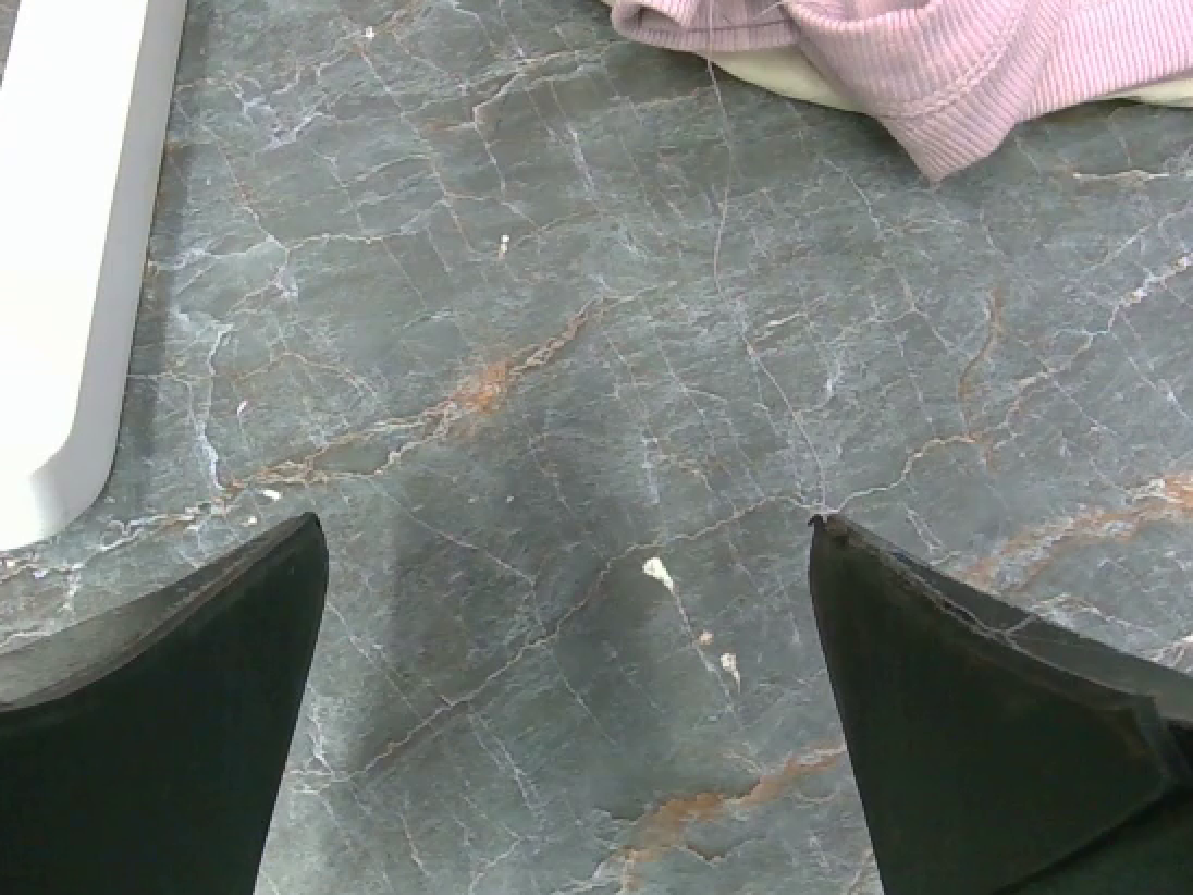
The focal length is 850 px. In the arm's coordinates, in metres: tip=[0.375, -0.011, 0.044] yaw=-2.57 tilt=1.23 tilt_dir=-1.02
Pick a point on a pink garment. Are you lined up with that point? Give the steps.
Pink garment: pixel (958, 29)
Where the gripper would land, going straight down: (558, 580)
Offset right in the image ≈ 0.077 m
Offset up in the image ≈ 0.099 m
Image right, in the arm's axes = (cos(yaw), sin(yaw)) = (cos(-2.57), sin(-2.57)) = (-0.841, -0.541)
Image up, in the arm's axes = (-sin(yaw), cos(yaw)) = (0.541, -0.841)
Move = offset right · image right + offset up · image up = 0.077 · (-0.841, -0.541) + 0.099 · (0.541, -0.841) = (-0.011, -0.125) m
New position = tip + move = (0.375, -0.011) + (-0.011, -0.125) = (0.364, -0.136) m
Length of the move = √((-0.011)² + (-0.125)²) = 0.125 m
Lined up (within 0.02 m)? 0.125 ≥ 0.02, so no
